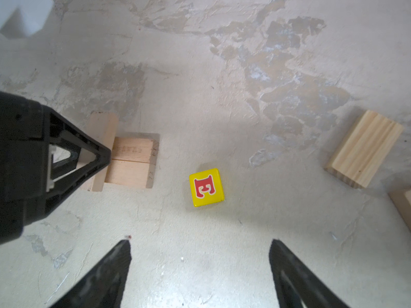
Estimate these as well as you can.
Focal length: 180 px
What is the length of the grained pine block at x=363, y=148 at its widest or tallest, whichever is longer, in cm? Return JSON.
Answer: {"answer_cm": 6.2}
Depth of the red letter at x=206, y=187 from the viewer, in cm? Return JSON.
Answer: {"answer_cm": 16.2}
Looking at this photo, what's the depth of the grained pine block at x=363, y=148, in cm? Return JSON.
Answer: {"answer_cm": 14.9}
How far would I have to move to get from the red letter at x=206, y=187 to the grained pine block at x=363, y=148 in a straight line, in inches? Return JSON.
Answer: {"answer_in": 5.4}
